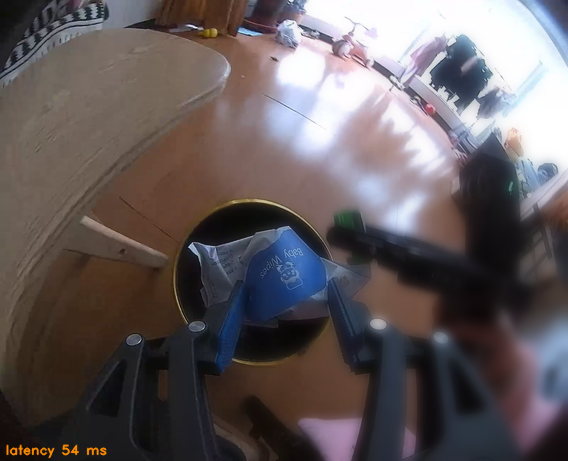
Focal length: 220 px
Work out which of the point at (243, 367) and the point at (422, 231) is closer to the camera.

The point at (243, 367).

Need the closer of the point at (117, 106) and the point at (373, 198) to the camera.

The point at (117, 106).

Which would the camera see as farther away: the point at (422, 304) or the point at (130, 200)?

The point at (422, 304).

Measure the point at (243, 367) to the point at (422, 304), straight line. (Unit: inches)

Approximately 29.8 inches.

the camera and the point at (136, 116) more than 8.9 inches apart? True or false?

False.

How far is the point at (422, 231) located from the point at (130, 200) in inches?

Approximately 48.9 inches.

